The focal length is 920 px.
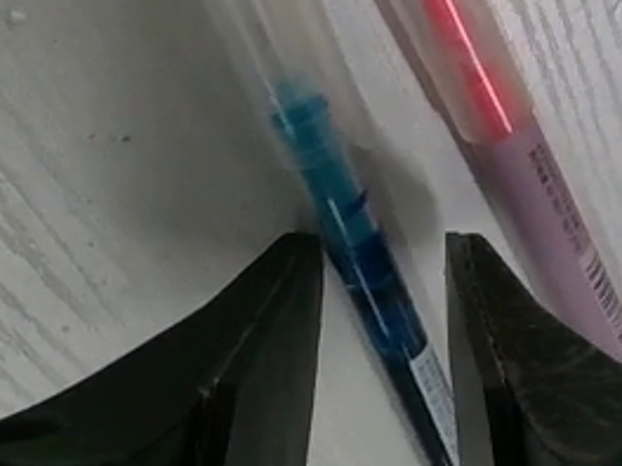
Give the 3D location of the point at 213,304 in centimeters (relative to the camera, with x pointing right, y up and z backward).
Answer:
(-1.1, -0.8, -11.1)

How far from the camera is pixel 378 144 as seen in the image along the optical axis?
0.14m

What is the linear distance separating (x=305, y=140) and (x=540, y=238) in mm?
44

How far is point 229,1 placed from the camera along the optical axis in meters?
0.13

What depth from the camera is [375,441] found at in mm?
177

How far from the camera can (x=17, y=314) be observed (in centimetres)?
14.8

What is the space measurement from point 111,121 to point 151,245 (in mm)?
22

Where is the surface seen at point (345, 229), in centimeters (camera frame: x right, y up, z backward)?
(0.6, 0.1, -14.5)

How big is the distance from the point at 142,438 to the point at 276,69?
0.07 meters

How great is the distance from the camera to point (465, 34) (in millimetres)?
130

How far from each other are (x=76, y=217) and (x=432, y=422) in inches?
3.06

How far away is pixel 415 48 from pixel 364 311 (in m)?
0.05

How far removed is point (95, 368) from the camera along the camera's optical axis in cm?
15.6

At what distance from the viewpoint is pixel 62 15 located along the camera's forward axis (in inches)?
4.90

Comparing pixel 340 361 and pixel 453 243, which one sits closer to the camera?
pixel 453 243

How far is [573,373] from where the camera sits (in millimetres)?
85

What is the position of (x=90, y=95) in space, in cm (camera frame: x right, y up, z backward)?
(-3.0, 1.9, -13.1)

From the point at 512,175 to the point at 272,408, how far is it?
5.9cm

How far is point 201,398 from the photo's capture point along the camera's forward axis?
0.08 meters

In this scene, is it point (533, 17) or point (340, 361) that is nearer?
point (533, 17)
